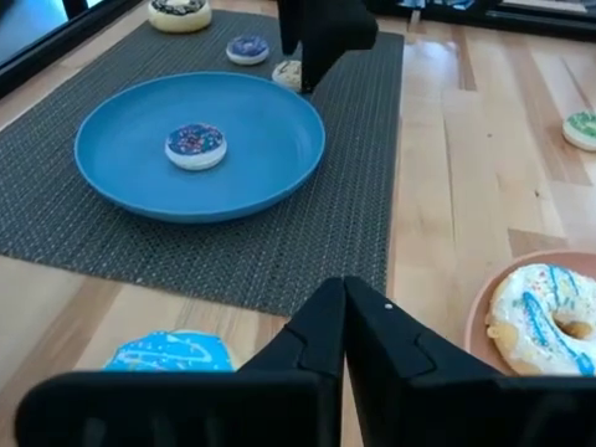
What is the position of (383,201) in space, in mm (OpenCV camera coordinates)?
(74, -19, 349)

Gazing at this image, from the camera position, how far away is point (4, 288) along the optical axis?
27.6 cm

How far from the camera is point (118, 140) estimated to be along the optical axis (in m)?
0.36

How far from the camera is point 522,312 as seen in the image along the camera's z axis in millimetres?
223

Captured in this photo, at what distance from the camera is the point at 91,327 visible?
25.5cm

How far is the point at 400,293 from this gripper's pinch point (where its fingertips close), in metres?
0.19

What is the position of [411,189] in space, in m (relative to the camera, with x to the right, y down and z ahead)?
(0.104, -0.031, 0.364)

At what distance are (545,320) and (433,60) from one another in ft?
1.49

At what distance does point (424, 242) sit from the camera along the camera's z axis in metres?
0.32

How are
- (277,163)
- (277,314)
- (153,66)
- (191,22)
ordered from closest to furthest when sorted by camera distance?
(277,314), (277,163), (153,66), (191,22)

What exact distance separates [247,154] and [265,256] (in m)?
0.12

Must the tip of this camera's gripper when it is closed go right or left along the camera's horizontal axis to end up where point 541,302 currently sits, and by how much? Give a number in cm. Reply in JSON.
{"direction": "right", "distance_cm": 12.9}

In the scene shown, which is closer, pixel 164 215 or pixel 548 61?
pixel 164 215

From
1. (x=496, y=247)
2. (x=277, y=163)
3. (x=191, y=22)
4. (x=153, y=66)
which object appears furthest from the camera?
(x=191, y=22)

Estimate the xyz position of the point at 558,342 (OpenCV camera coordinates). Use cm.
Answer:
(13.9, 6.3, 20.8)

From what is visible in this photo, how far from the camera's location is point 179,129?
36.2 centimetres

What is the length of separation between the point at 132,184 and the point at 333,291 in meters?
0.28

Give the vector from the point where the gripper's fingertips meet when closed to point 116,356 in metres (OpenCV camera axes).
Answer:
(-0.106, 0.047, 0.097)

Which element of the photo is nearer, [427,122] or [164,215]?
[164,215]

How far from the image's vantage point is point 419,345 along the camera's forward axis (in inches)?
2.61

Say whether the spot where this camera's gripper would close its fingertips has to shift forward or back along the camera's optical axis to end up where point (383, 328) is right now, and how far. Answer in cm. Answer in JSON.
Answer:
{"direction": "back", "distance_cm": 3.5}

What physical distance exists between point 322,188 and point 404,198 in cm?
7.3

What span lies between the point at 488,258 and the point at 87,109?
0.41m

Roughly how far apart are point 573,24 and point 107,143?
2.470 ft

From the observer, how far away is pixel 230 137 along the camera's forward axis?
396 mm

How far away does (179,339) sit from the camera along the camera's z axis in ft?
0.70
